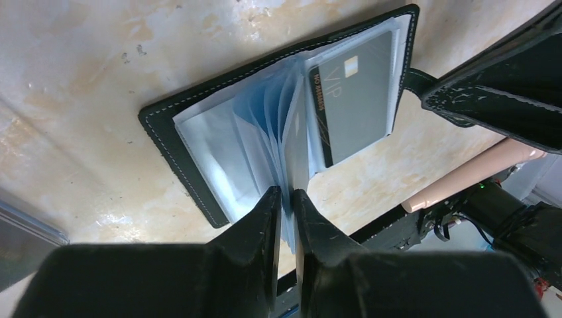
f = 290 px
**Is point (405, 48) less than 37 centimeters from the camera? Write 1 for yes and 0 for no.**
1

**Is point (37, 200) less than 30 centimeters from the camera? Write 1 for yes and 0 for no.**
1

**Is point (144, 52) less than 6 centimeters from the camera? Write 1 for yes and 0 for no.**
0

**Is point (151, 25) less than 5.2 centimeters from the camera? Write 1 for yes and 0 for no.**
0

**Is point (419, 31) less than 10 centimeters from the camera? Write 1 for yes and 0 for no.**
0

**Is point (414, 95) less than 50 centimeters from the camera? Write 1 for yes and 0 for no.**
1

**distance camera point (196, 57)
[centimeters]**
12.8

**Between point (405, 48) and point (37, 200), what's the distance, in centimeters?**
20.9

